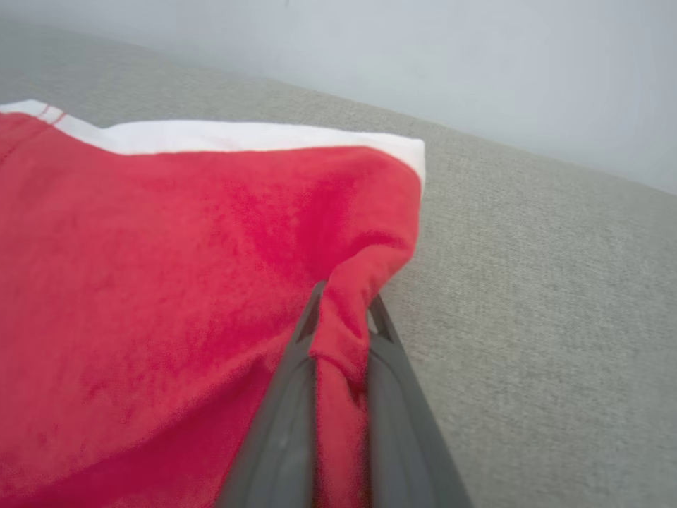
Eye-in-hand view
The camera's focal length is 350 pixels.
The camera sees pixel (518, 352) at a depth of 14 cm.
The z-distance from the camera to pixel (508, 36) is 31 cm.
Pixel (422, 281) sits 16 cm from the camera.
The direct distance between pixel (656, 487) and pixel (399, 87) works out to 37 cm.
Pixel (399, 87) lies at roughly 37 cm from the camera.
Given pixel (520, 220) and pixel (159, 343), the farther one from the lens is pixel (520, 220).
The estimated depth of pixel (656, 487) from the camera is 11 cm.
